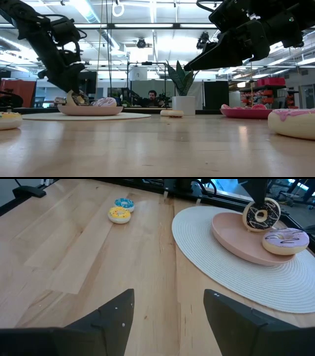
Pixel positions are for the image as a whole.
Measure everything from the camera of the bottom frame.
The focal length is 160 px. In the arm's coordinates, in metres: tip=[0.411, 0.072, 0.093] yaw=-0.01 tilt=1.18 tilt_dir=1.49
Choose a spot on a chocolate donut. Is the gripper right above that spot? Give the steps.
Chocolate donut: at (256, 214)
Spot straight below the gripper: (148, 351)
Gap right in the picture ~ 0.241 m
Gap up in the picture ~ 0.304 m
Picture right, in the arm's axes = (cos(yaw), sin(yaw)) = (cos(-0.01), sin(-0.01)) = (1.000, -0.010)
Picture up, in the arm's axes = (-sin(yaw), cos(yaw)) = (0.010, 1.000)
Move = gap right * picture right + gap up * picture up = 0.241 * (1.000, -0.010) + 0.304 * (0.010, 1.000) = (0.244, 0.302) m
Target = tip + move = (0.411, 0.072) + (0.244, 0.302) = (0.655, 0.374) m
Length of the move = sqrt(0.244**2 + 0.302**2) = 0.388 m
Lined up (within 0.02 m)? 0.388 >= 0.02, so no
